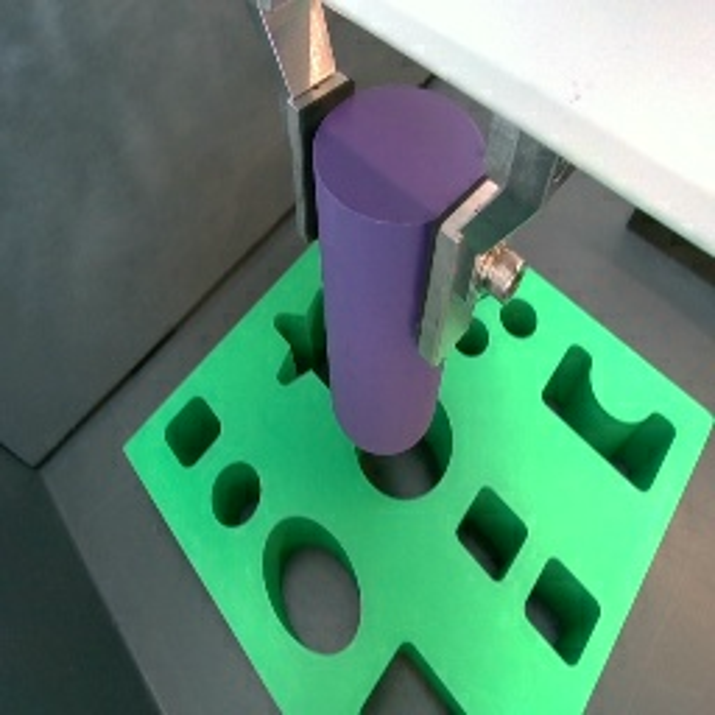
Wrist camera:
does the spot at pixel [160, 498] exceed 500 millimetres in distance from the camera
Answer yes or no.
no

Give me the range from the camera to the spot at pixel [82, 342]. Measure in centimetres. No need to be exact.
30 centimetres

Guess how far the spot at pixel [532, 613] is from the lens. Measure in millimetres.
244 millimetres

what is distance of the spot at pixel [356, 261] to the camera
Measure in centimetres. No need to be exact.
13 centimetres

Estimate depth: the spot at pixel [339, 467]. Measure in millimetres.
231 millimetres

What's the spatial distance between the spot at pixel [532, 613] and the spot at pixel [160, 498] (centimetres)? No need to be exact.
21 centimetres

